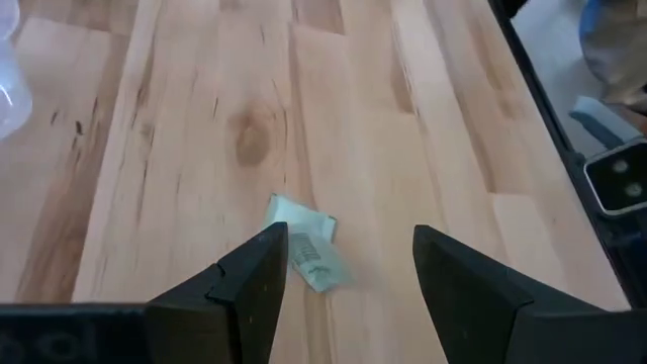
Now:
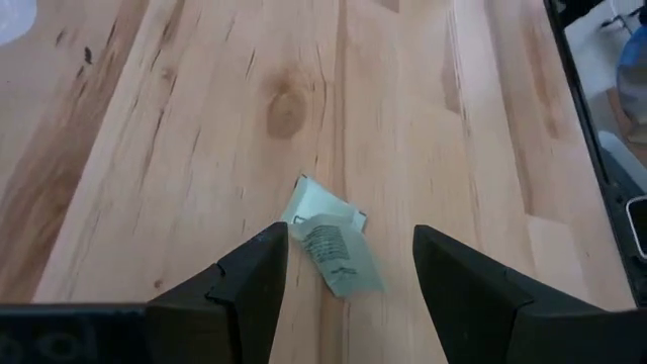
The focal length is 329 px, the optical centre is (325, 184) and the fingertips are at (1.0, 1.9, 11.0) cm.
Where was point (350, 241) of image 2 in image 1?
[322, 244]
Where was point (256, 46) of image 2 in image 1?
[218, 91]
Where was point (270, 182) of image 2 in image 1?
[246, 205]
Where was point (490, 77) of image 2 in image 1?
[440, 74]
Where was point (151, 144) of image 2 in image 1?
[141, 192]
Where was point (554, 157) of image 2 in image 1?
[511, 135]
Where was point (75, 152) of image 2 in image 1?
[79, 211]
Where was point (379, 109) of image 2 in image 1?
[336, 124]
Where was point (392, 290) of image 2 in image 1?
[366, 282]
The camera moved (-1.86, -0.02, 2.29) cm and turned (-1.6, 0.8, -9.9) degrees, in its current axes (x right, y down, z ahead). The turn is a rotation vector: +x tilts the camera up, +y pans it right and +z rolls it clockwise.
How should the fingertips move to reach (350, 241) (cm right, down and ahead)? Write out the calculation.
Match in image 1: (322, 244)
Lens distortion: small
With the camera's turn undone = (322, 244) rotated by (1.6, -0.8, 9.9) degrees = (308, 233)
Shift in x = 308 − 350 = -42 px
Pixels from centre = 308 − 325 = -17 px
Depth = (focal length × move right − pixels from centre × move ahead) ÷ shift = (329 × (-1.86) − (-17) × 2.29) ÷ (-42) = (-611.94 − (-38.93)) ÷ (-42) = -573.01 ÷ (-42) = 13.6 cm
Right of the camera = (x − centre x) × depth ÷ focal length = (350 − 325) × 13.6 ÷ 329 = 1.0 cm
Down from the camera = (y − centre y) × depth ÷ focal length = (241 − 184) × 13.6 ÷ 329 = 2.4 cm
Offset = (right, down, depth) − fingertips = (1.0, 2.4, 13.6) − (1.0, 1.9, 11.0) = (0.0, 0.5, 2.6) cm
Between the fingers? no
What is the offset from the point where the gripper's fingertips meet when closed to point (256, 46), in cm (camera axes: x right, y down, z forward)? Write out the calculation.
Match in image 1: (218, 91)
Lens distortion: small
With the camera's turn undone = (218, 91) rotated by (1.6, -0.8, 9.9) degrees = (231, 63)
Shift in x = 231 − 256 = -25 px
Pixels from centre = 231 − 325 = -94 px
Depth = (focal length × move right − pixels from centre × move ahead) ÷ shift = (329 × (-1.86) − (-94) × 2.29) ÷ (-25) = (-611.94 − (-215.26)) ÷ (-25) = -396.68 ÷ (-25) = 15.9 cm
Right of the camera = (x − centre x) × depth ÷ focal length = (256 − 325) × 15.9 ÷ 329 = -3.3 cm
Down from the camera = (y − centre y) × depth ÷ focal length = (46 − 184) × 15.9 ÷ 329 = -6.7 cm
Offset = (right, down, depth) − fingertips = (-3.3, -6.7, 15.9) − (1.0, 1.9, 11.0) = (-4.3, -8.6, 4.9) cm
Between the fingers? no
